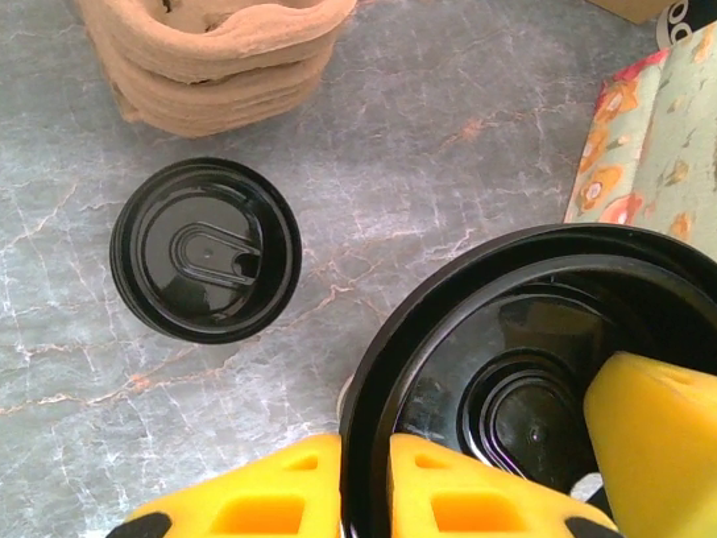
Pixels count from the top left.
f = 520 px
The spot at pixel x=208, y=467 to the held lid @ x=496, y=331, how far? Round it.
24 cm.
The spot at pixel x=417, y=169 to the spot at pixel x=686, y=176, how far? Round it.
16 cm.
The spot at pixel x=510, y=442 to the spot at pixel x=319, y=530, how far? Round it.
7 cm.
The spot at pixel x=74, y=185 to the spot at pixel x=663, y=179, how far? Round it.
34 cm.
How far away from the viewer does the spot at pixel x=319, y=530 sit? Round it.
6 cm.
between the held lid @ x=496, y=331 and the spot at pixel x=74, y=185 which is further from camera
The spot at pixel x=74, y=185.
Depth reading at the spot at pixel x=208, y=467? Round it.
30 cm.
What's the z-distance of the spot at pixel x=510, y=442 from the camera? Round it.
12 cm.
